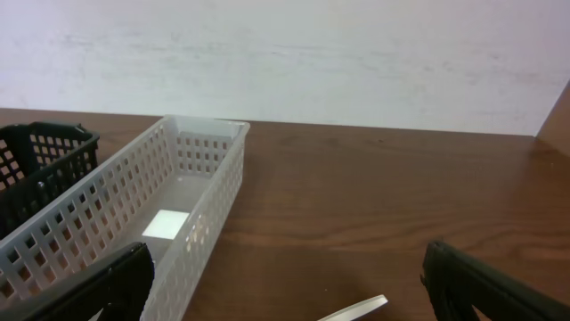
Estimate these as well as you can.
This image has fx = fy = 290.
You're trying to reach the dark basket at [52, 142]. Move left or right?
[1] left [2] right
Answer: 1
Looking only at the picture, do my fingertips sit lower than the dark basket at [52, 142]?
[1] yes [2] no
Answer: 1
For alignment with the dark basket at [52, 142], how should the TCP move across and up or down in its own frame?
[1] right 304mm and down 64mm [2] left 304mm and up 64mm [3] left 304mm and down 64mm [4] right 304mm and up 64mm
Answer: 3
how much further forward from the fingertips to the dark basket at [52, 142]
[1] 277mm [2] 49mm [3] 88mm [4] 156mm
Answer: 1
